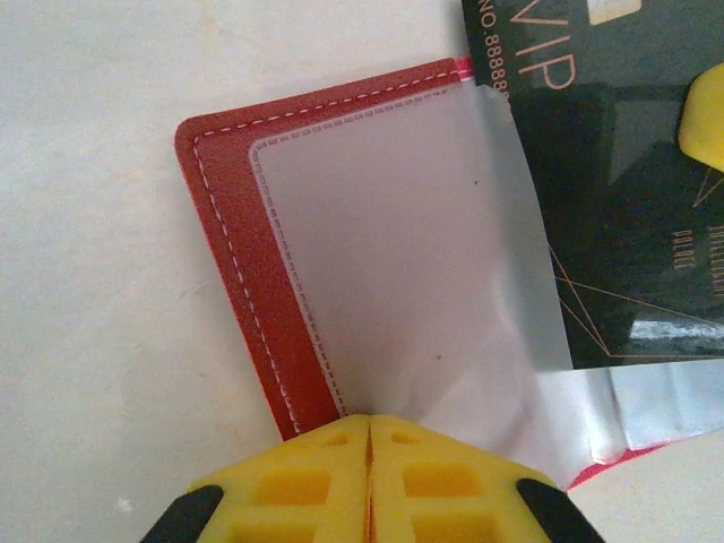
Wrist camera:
### Point (x=244, y=154) — depth?
8.2cm.

### Could you check if point (x=522, y=387) is closer to the camera than 20cm?
Yes.

### Distance of point (x=80, y=51) from the lens?
8.0cm.

### Is the gap between the camera and point (x=622, y=97) smaller than 20cm?
Yes.

